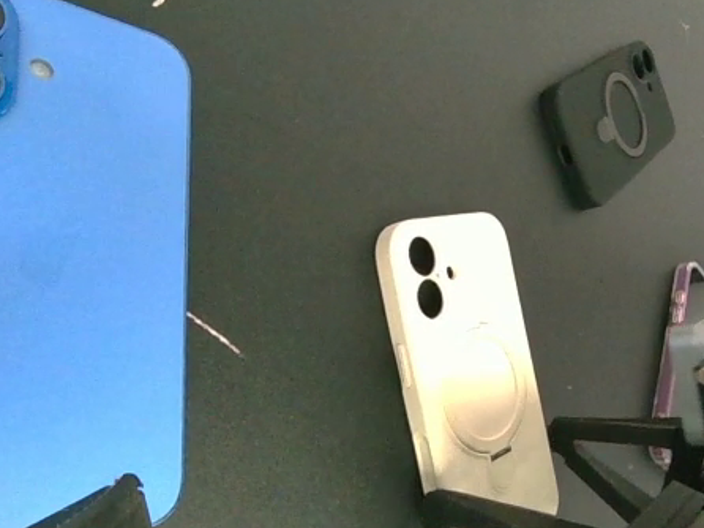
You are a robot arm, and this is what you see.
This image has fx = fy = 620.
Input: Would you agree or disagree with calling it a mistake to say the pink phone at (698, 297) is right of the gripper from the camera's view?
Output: disagree
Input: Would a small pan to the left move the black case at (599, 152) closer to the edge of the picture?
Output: yes
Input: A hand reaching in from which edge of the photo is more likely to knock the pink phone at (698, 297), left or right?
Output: right
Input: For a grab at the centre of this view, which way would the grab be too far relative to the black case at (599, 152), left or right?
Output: left
